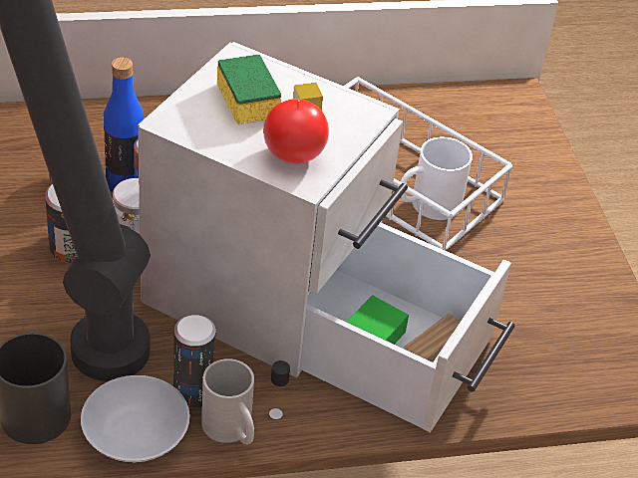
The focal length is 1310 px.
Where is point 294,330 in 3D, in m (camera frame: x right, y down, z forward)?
(-0.032, 0.121, 1.740)

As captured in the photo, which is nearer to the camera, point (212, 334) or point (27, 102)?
point (27, 102)

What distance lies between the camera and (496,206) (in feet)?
6.830

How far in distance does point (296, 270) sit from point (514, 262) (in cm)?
46.9

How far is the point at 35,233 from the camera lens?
1.961m

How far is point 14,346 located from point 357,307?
49.8 centimetres

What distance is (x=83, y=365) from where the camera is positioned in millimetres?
1757

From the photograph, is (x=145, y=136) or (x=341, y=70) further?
(x=341, y=70)

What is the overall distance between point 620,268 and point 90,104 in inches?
35.74

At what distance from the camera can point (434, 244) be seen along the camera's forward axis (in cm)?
200.5

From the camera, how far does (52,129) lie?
1514 mm

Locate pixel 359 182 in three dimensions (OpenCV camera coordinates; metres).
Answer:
(0.051, -0.071, 1.660)

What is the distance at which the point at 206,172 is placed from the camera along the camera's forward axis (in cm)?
164.2

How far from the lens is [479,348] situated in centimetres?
182.3

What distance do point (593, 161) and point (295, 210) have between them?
2.192 m

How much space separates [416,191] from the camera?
6.498 feet

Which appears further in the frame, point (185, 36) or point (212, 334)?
point (185, 36)
